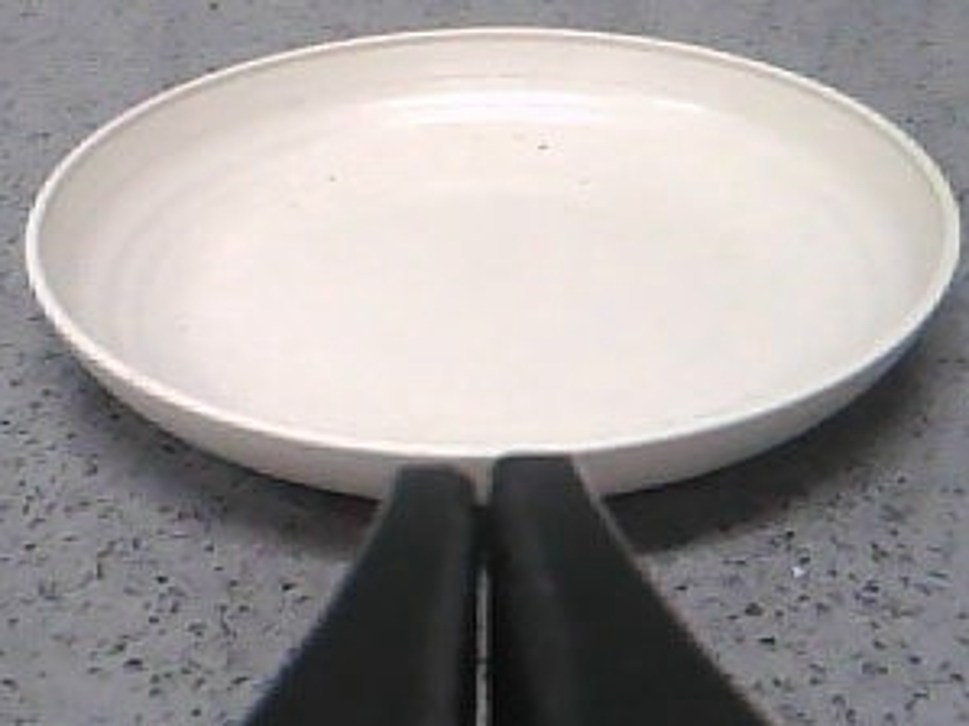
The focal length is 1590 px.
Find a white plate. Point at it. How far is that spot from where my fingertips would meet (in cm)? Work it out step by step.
Where the fingertips would meet: at (478, 567), depth ≈ 12.0 cm
White plate: at (465, 247), depth ≈ 36.9 cm
Ahead = object depth − fingertip depth = 36.9 − 12.0 = 24.9 cm
Right of the fingertips ≈ -0.2 cm
Down from the fingertips ≈ -1.2 cm
Total distance = √(ahead² + right² + down²) = √(24.9² + (-0.2)² + (-1.2)²) = 24.9 cm
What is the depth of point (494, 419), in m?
0.307
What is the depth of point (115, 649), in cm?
26.1
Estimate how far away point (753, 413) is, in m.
0.268
